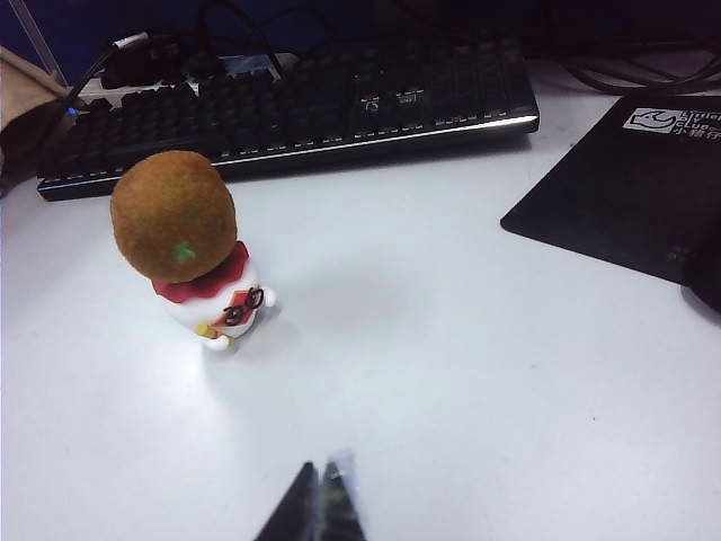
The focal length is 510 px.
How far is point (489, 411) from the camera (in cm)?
23.1
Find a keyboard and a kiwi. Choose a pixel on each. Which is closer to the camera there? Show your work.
Keyboard: pixel (409, 96), depth: about 41.4 cm
Kiwi: pixel (171, 203), depth: about 22.4 cm
Depths: 22.4 < 41.4
Closer: kiwi
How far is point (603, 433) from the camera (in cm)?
21.5
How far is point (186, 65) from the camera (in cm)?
56.3
